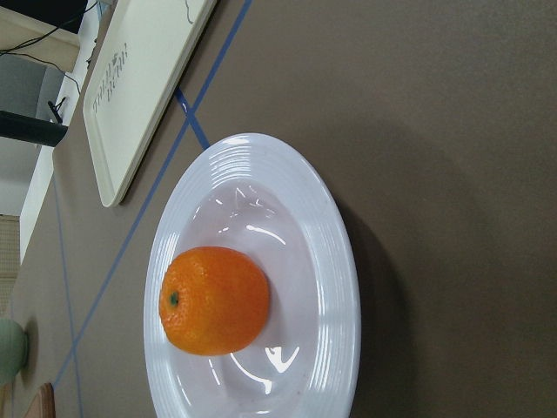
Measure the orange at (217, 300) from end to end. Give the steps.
Physical span: about 7.0 cm
Opposite edges: (159, 300), (268, 300)
Span in the image = 268 - 159 = 109 px
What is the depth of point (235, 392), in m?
0.26
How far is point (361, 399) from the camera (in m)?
0.21
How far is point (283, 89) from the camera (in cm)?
29.1
